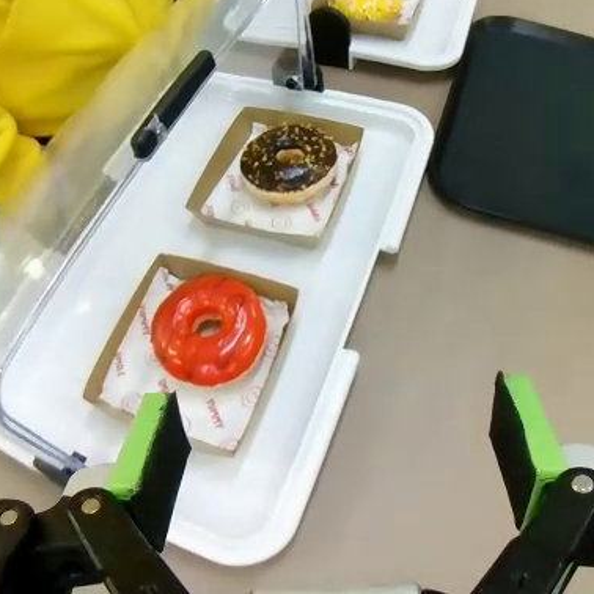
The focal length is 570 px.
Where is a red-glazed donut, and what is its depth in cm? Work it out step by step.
Position in the image: (211, 359)
Edges: (153, 330), (266, 330)
Size in pixels = 266 - 153 = 113 px
Physical size: about 8.9 cm
Distance = focal length * physical size / size in pixels = 570 * 8.9 / 113 = 44.9 cm
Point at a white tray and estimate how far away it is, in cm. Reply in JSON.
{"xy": [239, 508], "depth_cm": 37.8}
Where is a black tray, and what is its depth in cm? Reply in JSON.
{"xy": [550, 145], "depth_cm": 56.2}
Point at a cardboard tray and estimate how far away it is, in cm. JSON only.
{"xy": [348, 134], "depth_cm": 55.8}
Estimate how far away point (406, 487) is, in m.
0.38
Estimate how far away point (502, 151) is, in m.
0.56
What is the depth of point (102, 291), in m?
0.50
